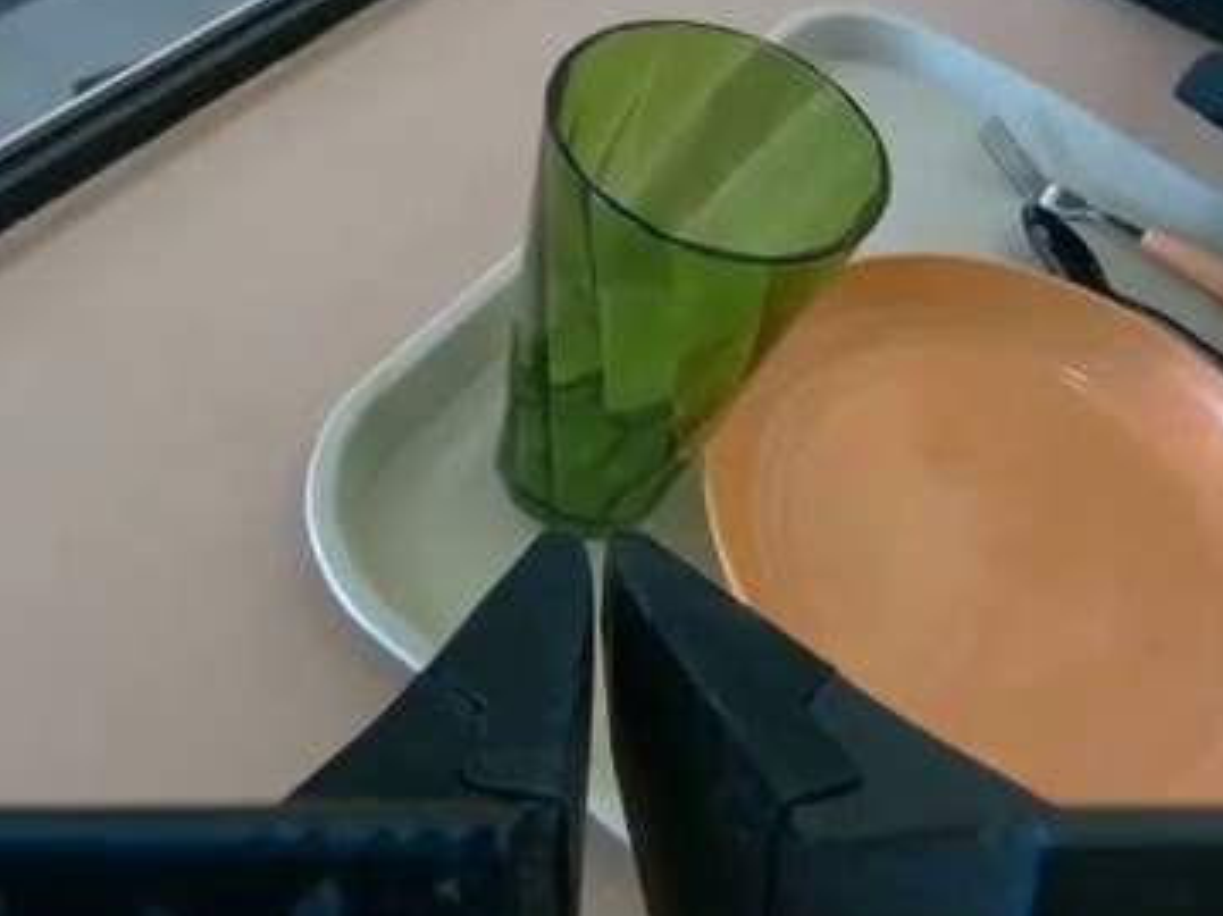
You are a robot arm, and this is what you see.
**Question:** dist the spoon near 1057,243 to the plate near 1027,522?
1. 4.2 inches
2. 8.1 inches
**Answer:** 2

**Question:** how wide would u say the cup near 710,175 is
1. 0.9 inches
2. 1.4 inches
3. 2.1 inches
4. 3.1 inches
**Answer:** 4

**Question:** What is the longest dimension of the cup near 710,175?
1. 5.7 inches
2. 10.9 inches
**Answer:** 1

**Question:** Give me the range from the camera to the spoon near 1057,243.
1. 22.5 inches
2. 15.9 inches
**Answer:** 1

